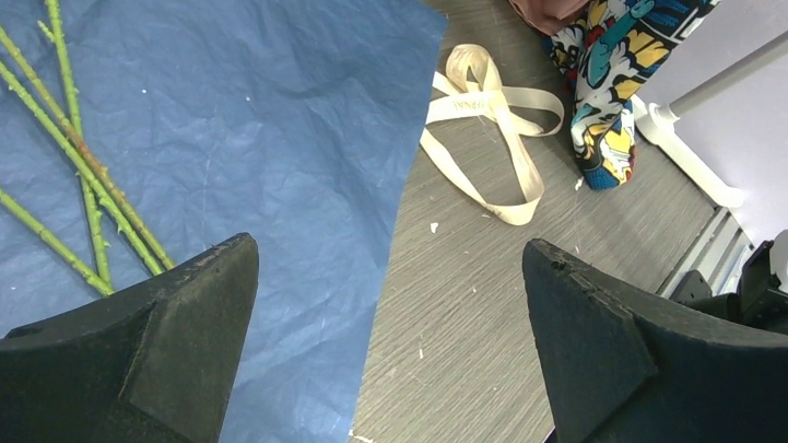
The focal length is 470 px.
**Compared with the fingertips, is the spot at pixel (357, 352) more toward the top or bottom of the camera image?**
Bottom

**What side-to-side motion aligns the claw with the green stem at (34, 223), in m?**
0.188 m to the left

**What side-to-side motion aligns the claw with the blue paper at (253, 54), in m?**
0.112 m to the left

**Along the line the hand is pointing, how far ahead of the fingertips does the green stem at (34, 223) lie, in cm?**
Approximately 6.1 cm

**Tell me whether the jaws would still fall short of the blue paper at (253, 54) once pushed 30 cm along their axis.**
No

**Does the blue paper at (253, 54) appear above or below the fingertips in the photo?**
Above

